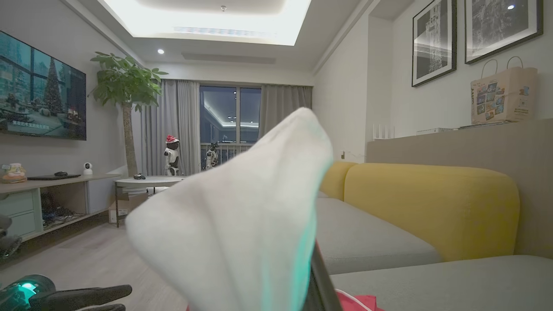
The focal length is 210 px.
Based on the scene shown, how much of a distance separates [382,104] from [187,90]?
3.350 meters

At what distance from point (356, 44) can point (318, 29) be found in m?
0.752

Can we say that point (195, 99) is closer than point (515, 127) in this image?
No

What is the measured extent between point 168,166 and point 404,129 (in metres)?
3.197

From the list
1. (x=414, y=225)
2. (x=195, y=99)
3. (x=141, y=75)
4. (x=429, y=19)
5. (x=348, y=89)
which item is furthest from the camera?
(x=195, y=99)

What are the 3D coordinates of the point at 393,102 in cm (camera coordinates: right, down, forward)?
(118.9, -53.7, 213.2)

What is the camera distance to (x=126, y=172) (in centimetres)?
288.7

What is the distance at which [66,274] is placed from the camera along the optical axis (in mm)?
1277

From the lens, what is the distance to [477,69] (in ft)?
4.318

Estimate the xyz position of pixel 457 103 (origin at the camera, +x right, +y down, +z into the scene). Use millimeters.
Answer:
(1259, -360, 1450)

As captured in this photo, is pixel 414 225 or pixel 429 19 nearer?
pixel 414 225

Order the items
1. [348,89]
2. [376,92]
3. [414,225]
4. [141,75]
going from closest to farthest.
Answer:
[414,225]
[376,92]
[348,89]
[141,75]

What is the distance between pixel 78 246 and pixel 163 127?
99.91 inches

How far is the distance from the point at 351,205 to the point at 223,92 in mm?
3506

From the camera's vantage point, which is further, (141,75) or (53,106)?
(141,75)

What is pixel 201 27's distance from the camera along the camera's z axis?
3.193 meters

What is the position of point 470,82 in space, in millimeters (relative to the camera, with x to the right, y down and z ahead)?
(1274, -477, 1356)

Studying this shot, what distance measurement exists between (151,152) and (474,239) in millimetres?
4125

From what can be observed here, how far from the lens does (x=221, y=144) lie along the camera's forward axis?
4142 millimetres

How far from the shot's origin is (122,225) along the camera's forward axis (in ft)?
7.055

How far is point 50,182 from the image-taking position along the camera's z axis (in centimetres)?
162.4

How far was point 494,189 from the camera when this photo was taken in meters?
0.770

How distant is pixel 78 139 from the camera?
222.9 cm
